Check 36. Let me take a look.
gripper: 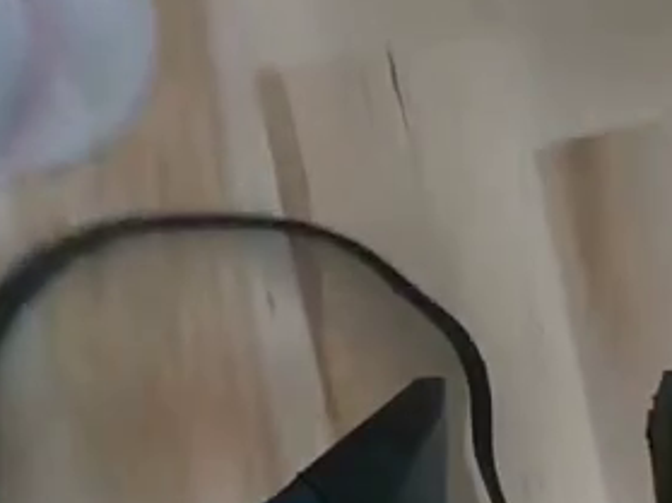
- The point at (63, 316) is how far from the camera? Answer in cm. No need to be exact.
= 14
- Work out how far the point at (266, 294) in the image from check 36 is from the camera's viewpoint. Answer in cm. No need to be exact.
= 14
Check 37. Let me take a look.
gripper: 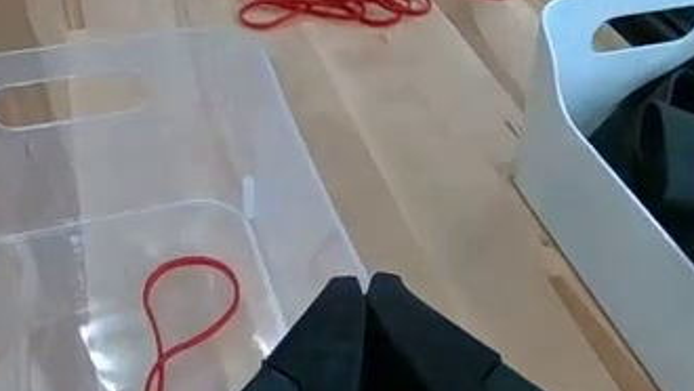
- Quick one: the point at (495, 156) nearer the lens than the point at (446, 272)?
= No
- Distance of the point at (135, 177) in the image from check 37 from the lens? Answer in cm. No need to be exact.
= 30
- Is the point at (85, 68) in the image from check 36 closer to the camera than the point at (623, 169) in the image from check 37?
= Yes
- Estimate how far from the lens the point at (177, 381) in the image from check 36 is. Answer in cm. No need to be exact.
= 14
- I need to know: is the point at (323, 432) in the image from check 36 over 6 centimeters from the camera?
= Yes
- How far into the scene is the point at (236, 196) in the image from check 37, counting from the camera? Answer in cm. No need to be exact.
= 30
